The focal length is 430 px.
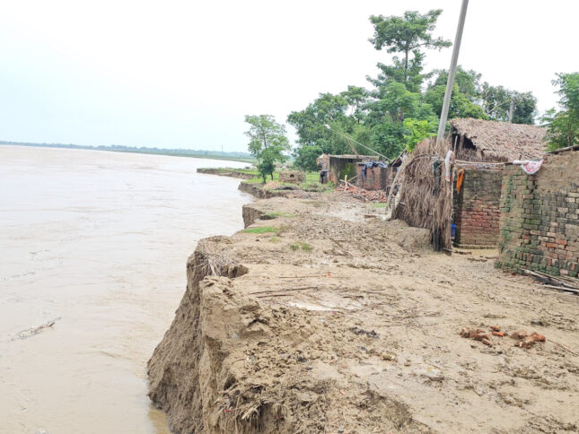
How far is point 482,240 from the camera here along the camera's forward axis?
984 cm

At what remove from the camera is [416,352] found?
11.7ft

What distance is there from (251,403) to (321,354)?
0.69 m

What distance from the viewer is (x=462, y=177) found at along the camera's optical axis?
375 inches

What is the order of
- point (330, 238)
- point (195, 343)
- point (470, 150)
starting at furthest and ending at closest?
point (470, 150), point (330, 238), point (195, 343)

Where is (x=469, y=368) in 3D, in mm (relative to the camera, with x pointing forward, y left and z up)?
(3350, -1401, -1174)

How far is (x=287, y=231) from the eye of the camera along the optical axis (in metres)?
9.52

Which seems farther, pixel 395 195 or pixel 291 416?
pixel 395 195

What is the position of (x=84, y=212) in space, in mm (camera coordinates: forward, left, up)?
(20865, 9843, 195)

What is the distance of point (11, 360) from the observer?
646 cm

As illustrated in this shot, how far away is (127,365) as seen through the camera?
656 cm

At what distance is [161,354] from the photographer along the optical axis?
5.94 meters

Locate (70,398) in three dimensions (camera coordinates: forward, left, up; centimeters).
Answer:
(562, 284, -235)

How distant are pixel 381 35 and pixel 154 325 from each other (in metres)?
30.5

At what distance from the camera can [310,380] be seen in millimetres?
3032

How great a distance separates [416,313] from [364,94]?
37.0 meters

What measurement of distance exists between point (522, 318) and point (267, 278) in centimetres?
292

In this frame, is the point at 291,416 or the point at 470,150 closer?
the point at 291,416

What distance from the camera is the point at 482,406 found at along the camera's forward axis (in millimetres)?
2802

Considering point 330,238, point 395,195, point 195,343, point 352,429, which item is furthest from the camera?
point 395,195

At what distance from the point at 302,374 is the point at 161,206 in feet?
74.8

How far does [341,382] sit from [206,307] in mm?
1382

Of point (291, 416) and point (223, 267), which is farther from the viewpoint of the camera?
point (223, 267)
